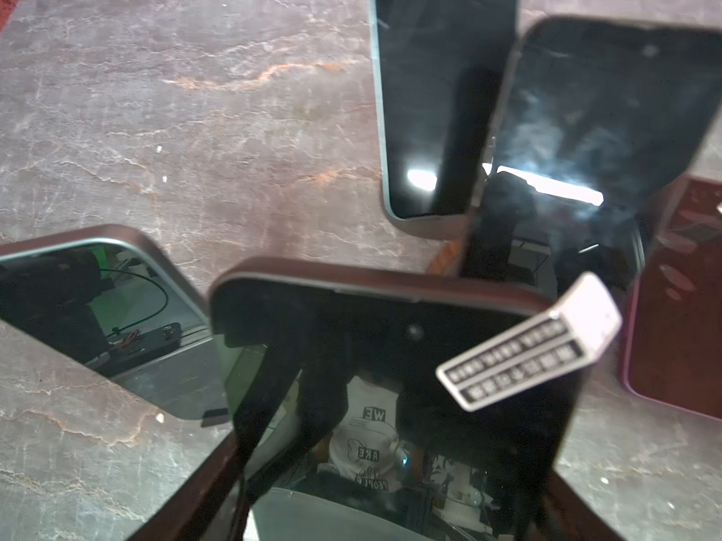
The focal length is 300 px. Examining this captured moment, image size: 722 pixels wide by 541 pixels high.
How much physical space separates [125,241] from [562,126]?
15.8cm

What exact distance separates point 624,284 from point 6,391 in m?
0.42

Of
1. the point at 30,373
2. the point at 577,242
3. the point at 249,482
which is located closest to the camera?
the point at 249,482

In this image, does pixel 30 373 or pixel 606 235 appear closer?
pixel 606 235

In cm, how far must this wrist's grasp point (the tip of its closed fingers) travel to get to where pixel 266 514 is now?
3.2

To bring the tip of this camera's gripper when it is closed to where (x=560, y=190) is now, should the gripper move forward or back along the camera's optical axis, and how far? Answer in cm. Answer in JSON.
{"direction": "forward", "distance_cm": 2.4}

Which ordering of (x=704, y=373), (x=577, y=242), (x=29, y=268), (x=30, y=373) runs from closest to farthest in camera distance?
(x=29, y=268), (x=577, y=242), (x=704, y=373), (x=30, y=373)

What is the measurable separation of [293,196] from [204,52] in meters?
0.17

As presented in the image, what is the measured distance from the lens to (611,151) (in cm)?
11.0

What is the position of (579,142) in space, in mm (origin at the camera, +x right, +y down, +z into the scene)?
(83, -45, 112)

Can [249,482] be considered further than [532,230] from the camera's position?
No

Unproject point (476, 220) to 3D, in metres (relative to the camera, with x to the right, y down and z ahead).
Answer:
(0.051, -0.021, 0.132)

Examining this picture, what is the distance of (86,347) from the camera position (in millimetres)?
138

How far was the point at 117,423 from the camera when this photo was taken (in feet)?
0.77

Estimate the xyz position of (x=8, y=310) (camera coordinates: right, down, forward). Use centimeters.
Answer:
(-13.1, 1.4, 11.6)

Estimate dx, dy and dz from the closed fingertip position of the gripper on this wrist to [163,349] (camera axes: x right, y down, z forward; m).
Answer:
(-0.093, -0.014, 0.049)

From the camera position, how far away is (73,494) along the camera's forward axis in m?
0.23

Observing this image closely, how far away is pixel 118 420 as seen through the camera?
0.24m

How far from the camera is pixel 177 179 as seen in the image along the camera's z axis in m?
0.27

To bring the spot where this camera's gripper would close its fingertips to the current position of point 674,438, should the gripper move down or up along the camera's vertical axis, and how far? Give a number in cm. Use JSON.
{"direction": "down", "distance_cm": 5.1}

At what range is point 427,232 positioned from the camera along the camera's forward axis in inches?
9.14

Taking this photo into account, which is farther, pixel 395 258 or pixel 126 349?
pixel 395 258

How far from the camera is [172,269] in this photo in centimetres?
11.4

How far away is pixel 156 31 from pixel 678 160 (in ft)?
1.36

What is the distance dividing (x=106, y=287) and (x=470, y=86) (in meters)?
0.18

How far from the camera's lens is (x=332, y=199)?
24.7 centimetres

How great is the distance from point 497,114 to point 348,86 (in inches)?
7.28
